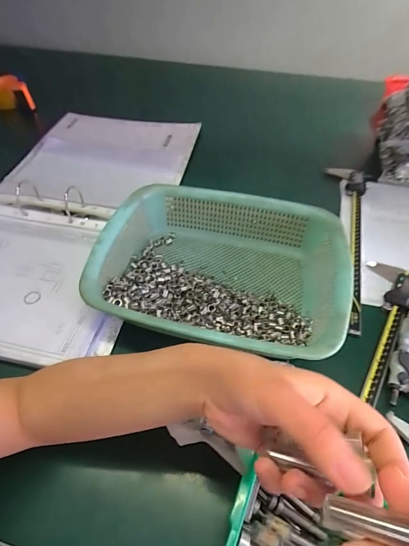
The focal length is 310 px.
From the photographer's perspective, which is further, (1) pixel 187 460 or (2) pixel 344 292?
(2) pixel 344 292

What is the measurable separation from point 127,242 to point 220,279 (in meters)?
0.14

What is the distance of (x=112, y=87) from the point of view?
1.06 metres

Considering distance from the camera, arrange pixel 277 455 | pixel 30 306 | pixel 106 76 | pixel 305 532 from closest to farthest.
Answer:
pixel 277 455
pixel 305 532
pixel 30 306
pixel 106 76

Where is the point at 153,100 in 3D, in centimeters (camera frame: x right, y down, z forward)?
(-16.7, -56.6, 102.7)

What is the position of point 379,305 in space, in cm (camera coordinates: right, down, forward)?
(23.9, 4.4, 42.7)

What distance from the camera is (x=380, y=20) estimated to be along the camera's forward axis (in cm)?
57.8

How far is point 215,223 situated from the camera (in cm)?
47.0

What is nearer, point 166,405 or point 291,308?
point 166,405

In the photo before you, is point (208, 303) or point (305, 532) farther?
point (208, 303)

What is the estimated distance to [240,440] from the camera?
207mm

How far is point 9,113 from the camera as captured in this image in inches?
28.80

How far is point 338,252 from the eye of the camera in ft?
1.26

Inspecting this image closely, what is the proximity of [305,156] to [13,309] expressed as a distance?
35.87 inches

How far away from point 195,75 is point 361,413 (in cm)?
99.8

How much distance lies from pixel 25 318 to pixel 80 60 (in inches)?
38.72

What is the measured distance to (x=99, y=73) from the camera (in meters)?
1.02

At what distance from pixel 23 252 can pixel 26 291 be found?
0.07 m

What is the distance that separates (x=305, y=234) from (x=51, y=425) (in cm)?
37.2

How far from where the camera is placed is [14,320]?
1.237 feet

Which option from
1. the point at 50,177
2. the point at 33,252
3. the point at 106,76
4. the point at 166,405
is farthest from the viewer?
the point at 106,76

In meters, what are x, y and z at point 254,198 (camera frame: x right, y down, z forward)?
(0.068, -0.101, 0.426)

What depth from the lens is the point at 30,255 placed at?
0.44 meters
